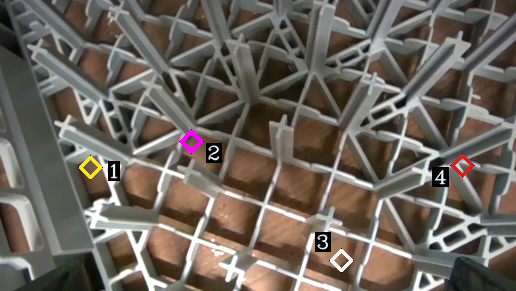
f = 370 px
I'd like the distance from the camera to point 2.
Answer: roughly 11.3 in
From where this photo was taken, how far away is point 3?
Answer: roughly 10.3 in
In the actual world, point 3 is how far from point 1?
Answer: roughly 8.2 in
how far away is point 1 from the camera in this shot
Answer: roughly 11.4 in
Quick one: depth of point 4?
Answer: roughly 10.3 in
